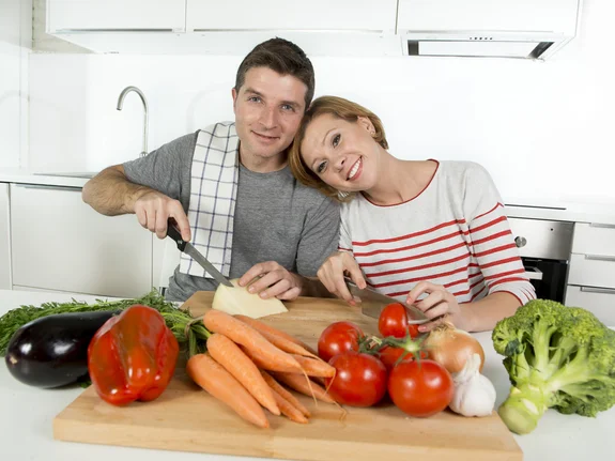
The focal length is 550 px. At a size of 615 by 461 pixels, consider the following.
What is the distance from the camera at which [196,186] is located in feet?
5.56

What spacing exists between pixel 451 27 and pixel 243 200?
135cm

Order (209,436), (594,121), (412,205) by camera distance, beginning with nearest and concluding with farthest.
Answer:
(209,436) < (412,205) < (594,121)

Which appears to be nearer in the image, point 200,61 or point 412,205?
point 412,205

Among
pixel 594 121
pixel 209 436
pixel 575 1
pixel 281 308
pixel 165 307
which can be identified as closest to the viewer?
pixel 209 436

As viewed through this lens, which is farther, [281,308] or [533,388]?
[281,308]

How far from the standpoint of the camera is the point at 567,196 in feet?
9.27

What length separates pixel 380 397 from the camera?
2.47 feet

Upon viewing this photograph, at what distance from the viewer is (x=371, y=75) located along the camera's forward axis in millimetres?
2884

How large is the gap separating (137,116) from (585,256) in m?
2.40

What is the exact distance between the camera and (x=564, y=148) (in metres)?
2.80

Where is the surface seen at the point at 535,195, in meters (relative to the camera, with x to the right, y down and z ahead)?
(1.18, -0.18, 2.83)

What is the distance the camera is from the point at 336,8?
2463 mm

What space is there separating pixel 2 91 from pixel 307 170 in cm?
236

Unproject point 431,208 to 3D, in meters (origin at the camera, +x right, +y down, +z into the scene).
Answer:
(0.35, -0.06, 1.55)

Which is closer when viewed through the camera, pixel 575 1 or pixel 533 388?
pixel 533 388

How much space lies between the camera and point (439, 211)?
60.6 inches

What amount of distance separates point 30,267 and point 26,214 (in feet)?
0.87

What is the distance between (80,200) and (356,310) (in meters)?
1.74

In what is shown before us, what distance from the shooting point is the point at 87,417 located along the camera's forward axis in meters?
0.71

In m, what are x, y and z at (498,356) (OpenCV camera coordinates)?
(0.37, 0.24, 1.06)

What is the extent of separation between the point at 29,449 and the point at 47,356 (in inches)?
5.9

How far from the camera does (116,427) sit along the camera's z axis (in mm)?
698
